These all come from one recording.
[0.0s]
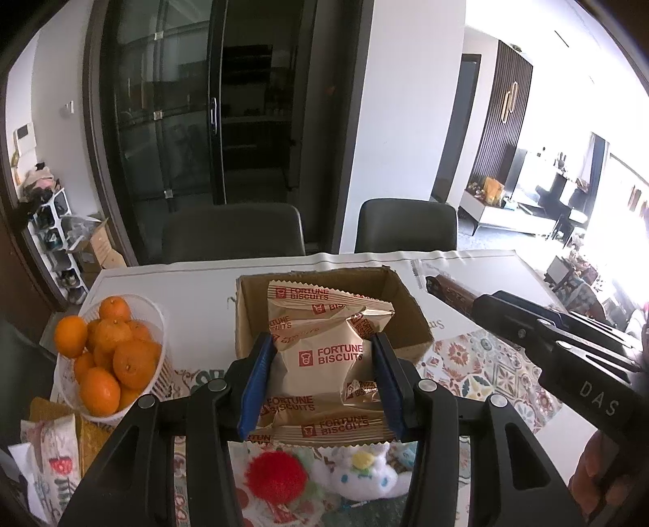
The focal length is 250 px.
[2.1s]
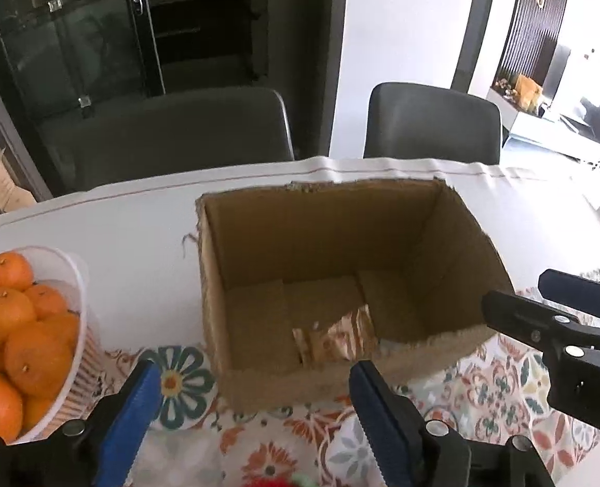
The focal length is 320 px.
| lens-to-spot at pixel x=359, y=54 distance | 116.1 centimeters |
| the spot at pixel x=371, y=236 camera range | 33.1 centimeters |
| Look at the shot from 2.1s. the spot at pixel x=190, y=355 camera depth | 31.1 centimeters |
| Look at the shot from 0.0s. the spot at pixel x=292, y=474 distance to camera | 22.7 centimeters |
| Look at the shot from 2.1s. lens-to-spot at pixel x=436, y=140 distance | 60.9 centimeters |
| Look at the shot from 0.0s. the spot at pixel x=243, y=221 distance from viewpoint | 57.7 centimeters |
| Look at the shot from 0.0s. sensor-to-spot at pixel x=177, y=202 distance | 133.8 centimeters |
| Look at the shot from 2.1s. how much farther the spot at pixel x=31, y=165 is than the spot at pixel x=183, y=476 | 93.9 centimeters |
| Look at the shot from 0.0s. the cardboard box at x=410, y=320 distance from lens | 33.6 centimeters |
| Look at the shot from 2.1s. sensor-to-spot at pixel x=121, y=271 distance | 36.9 centimeters |
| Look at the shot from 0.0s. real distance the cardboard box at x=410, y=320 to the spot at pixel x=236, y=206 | 46.8 centimeters |
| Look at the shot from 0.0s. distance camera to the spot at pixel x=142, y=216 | 132.2 centimeters |
